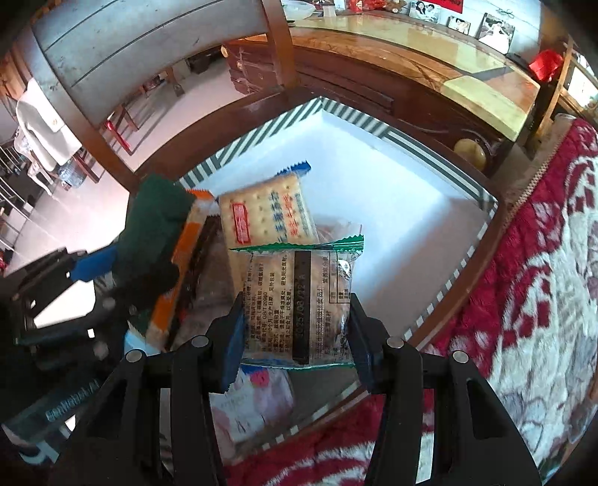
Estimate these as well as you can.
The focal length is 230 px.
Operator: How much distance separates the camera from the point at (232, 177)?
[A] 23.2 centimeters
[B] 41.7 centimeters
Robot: [A] 23.2 centimeters
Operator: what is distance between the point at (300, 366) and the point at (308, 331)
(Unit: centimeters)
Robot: 1.9 centimeters.
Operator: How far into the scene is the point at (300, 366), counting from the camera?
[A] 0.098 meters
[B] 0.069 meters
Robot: [A] 0.098 meters
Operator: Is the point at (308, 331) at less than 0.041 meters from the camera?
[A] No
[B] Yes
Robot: [A] No
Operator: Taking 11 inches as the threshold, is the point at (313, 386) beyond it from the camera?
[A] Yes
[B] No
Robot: [B] No
